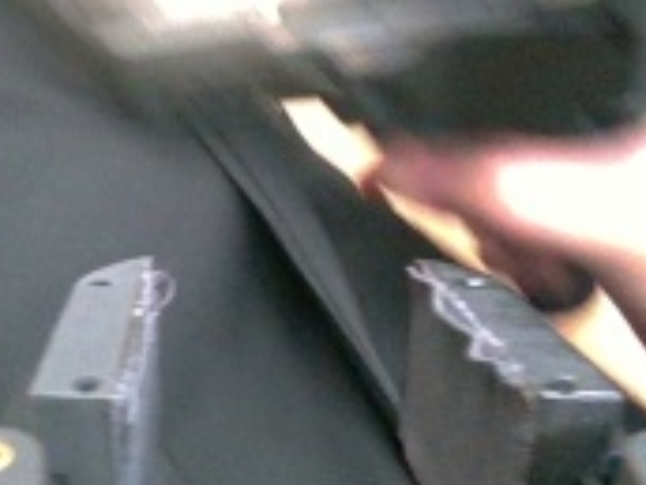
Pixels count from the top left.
[request] Depth reading at the spot at pixel column 576, row 208? Give it in centimeters. Leave out the unit.
[reply] 19.3
[request] Is the spot at pixel column 463, row 347 nearer to the camera than the spot at pixel column 92, row 186, or the other way round?
[reply] spot at pixel column 463, row 347
[request] Which object lies further away from the lens, the spot at pixel column 384, row 475 or the spot at pixel column 599, row 58?
[reply] spot at pixel column 384, row 475
[request] Give me the depth of the spot at pixel column 174, row 370. Give it in centimeters. Leave out the unit.
[reply] 20.1
[request] the depth at the spot at pixel column 283, row 302? Give it in centimeters. Leave out the unit.
[reply] 22.9
[request] Please compute the straight-line distance between the spot at pixel column 384, row 475 and the spot at pixel column 92, row 186. Give it in centimeters. Leave out the unit.
[reply] 11.0
[request] Tell me the distance between the spot at pixel column 599, row 58 and the spot at pixel column 463, row 347. Give it in centimeters. Leave out the unit.
[reply] 10.5
